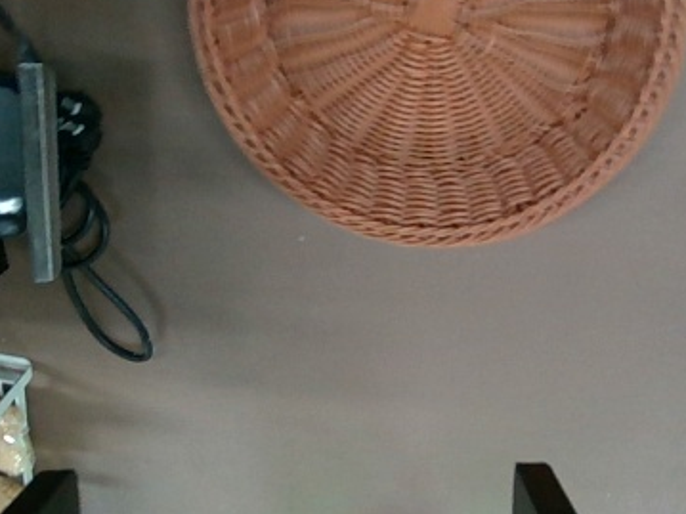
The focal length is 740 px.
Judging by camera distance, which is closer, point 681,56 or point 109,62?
point 681,56

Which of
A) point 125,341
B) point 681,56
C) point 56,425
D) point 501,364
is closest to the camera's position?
point 681,56

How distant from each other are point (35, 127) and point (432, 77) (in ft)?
0.835

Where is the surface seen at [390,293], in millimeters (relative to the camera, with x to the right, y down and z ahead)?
(38, 28, 586)

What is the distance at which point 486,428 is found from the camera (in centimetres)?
63.5

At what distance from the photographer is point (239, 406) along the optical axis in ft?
2.175

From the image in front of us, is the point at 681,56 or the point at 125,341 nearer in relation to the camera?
the point at 681,56

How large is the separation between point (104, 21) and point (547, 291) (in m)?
0.376

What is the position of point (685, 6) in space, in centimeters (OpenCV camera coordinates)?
(19.4, -14.2, 40.0)

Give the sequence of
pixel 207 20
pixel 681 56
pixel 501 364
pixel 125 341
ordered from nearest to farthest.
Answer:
pixel 681 56, pixel 207 20, pixel 501 364, pixel 125 341

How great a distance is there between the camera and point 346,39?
1.586ft

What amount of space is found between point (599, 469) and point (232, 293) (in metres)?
0.350

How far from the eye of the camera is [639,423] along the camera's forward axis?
1.999 ft

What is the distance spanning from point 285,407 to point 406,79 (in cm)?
31.4

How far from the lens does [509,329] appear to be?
0.585 meters

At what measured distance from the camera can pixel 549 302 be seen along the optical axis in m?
0.568

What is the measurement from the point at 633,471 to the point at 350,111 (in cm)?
39.9

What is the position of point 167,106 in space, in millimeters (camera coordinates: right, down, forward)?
(-126, -109, 539)

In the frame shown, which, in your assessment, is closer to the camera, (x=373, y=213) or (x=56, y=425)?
(x=373, y=213)

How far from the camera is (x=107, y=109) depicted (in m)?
0.548

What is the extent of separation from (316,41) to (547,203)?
0.186m

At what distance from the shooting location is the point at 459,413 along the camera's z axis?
2.075ft

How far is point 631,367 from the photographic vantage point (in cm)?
58.5
